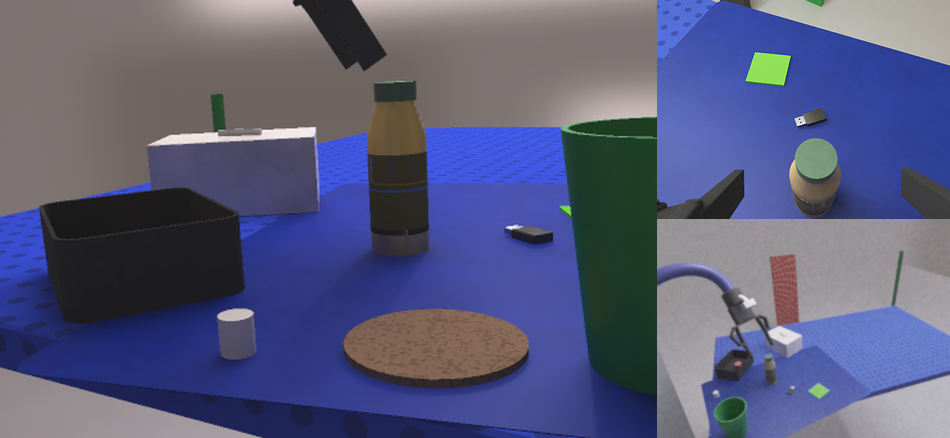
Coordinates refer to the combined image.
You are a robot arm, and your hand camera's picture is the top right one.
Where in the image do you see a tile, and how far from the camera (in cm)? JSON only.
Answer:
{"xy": [769, 69], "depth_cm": 37.8}

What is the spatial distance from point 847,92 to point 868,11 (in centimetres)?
168.1

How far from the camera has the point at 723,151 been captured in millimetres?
318

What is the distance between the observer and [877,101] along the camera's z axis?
350 millimetres

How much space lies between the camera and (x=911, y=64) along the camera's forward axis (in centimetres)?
38.1

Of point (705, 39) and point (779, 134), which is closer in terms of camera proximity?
point (779, 134)

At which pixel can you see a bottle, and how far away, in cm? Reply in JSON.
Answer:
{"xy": [815, 177], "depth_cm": 17.7}

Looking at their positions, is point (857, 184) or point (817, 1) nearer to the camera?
point (857, 184)

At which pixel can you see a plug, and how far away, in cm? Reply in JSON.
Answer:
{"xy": [811, 118], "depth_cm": 33.0}

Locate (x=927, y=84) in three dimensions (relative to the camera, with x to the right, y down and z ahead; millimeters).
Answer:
(172, -35, 363)

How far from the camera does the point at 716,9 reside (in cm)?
45.4

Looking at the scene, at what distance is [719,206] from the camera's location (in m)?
0.115

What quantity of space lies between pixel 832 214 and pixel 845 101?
0.144 m

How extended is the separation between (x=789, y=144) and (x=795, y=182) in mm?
118

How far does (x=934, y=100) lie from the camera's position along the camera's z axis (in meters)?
0.349

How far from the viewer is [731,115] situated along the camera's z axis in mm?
344

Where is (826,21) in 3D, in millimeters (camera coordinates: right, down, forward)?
(156, -606, 1804)

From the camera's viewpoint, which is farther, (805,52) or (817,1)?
(817,1)

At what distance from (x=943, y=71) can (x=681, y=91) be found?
37.0 cm

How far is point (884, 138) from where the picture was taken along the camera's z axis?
0.322 meters
